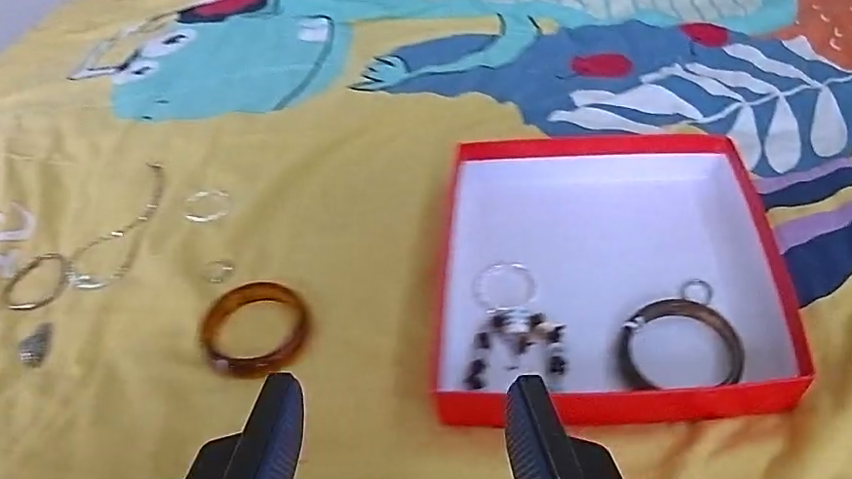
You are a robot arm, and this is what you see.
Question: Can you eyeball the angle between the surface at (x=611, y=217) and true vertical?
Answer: 88°

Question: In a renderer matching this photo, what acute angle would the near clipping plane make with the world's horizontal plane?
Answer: 46°

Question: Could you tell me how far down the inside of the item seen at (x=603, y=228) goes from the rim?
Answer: 0.028 m

